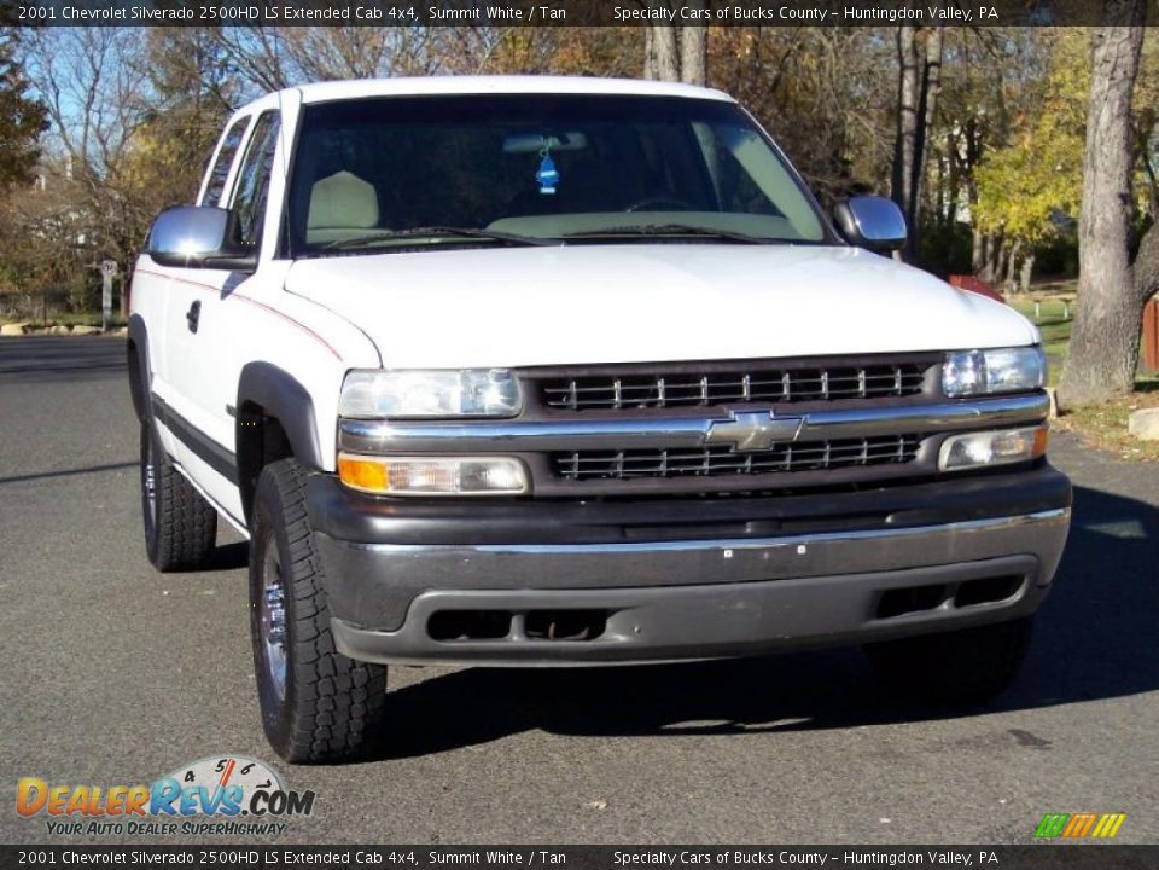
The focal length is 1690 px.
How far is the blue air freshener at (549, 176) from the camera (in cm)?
568.8
